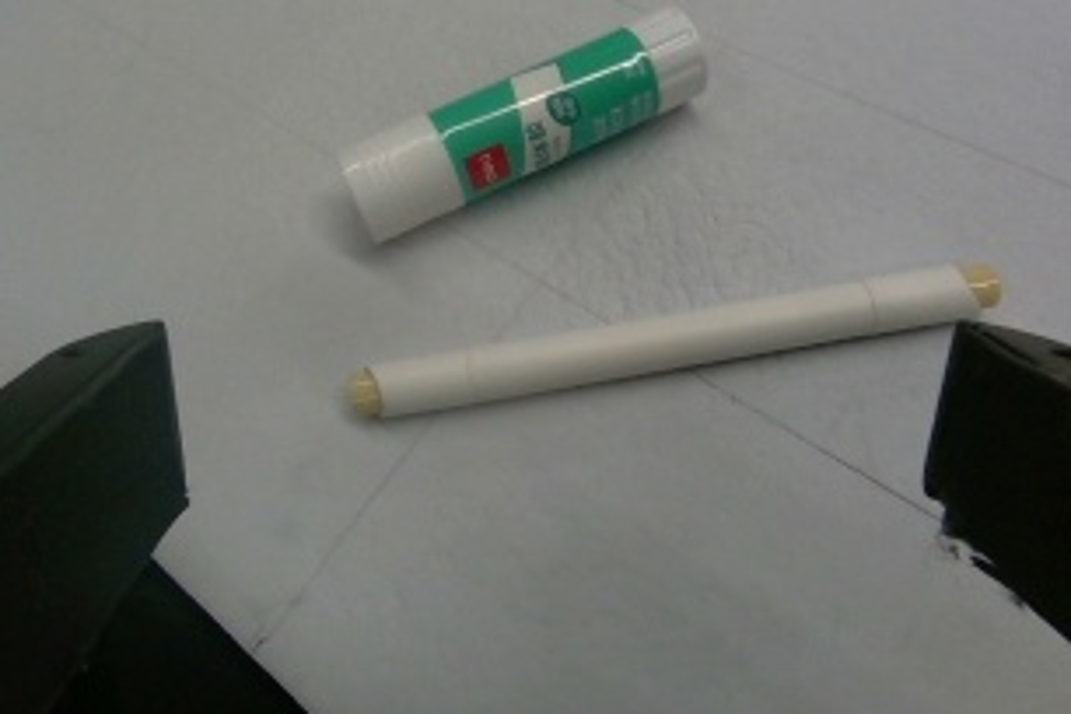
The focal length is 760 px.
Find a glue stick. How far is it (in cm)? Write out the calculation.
Location: (526, 124)
Edges: (355, 199), (701, 47)
Apparent size = √((701 − 355)² + (199 − 47)²) = 378 px
Physical size ≈ 9.6 cm
Distance = focal length × physical size ÷ apparent size = 760 × 9.6 ÷ 378 = 19.3 cm
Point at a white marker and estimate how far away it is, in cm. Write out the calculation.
Location: (670, 344)
Edges: (351, 398), (1003, 285)
Apparent size = √((1003 − 351)² + (398 − 285)²) = 662 px
Physical size ≈ 14.9 cm
Distance = focal length × physical size ÷ apparent size = 760 × 14.9 ÷ 662 = 17.1 cm
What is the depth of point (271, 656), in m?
0.17
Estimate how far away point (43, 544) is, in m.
0.07
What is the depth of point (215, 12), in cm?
25.7
